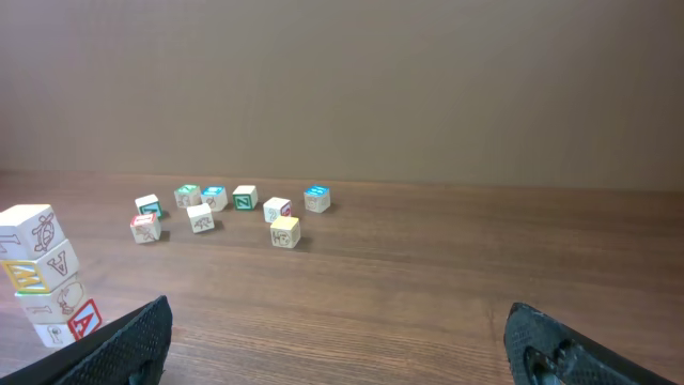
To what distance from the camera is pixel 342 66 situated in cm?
56.5

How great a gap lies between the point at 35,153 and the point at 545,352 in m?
1.010

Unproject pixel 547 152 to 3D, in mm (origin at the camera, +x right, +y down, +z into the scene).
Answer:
(341, -64, 562)

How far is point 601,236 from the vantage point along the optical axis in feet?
1.467

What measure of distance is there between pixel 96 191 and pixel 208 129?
0.806 feet

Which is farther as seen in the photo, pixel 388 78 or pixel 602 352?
pixel 388 78

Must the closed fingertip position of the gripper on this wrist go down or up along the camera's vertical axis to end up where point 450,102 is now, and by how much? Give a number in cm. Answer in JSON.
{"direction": "up", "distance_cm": 17.9}

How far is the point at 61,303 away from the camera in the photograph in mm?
271

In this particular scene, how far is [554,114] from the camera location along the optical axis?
0.535 metres

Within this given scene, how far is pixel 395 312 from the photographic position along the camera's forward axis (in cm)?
34.8

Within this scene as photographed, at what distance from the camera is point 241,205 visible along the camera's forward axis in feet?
1.838

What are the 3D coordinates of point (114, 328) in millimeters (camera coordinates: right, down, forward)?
(-48, 30, 74)

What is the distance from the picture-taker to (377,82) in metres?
0.566

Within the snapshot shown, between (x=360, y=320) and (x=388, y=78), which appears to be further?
(x=388, y=78)

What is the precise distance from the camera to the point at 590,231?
459 mm

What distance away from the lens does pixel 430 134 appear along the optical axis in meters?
0.586

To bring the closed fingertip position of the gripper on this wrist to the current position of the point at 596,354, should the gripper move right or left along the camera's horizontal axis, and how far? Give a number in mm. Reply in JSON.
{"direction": "right", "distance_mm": 49}

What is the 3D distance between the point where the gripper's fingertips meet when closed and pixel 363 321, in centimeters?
26.3

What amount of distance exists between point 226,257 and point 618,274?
0.461 meters

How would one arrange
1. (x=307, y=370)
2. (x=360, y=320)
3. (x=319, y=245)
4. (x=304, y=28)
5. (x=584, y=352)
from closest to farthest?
(x=584, y=352) → (x=307, y=370) → (x=360, y=320) → (x=319, y=245) → (x=304, y=28)

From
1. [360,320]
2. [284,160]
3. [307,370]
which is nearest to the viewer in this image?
[307,370]

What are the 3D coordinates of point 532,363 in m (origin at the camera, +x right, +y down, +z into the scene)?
(0.047, 0.041, 0.082)

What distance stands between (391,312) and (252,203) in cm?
30.1

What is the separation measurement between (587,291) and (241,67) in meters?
0.585

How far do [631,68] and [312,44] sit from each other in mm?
469

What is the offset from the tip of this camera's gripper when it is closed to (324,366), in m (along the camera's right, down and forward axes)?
(-0.012, 0.115, 0.201)
